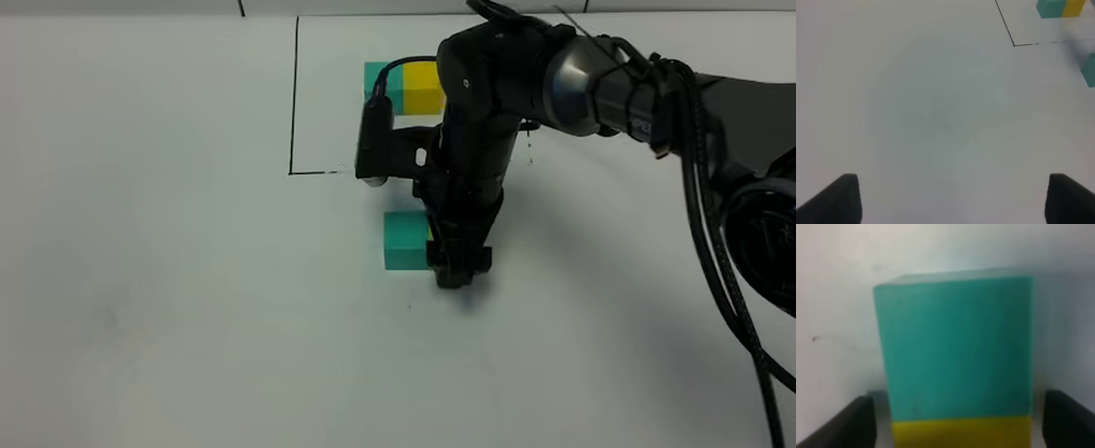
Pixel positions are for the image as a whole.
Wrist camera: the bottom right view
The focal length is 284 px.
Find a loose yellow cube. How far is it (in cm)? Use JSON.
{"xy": [961, 434], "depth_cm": 9.7}
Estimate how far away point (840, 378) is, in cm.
11.5
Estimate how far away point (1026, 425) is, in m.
0.096
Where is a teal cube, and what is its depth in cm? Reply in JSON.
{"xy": [957, 347], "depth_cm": 8.8}
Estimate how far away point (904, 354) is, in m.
0.089
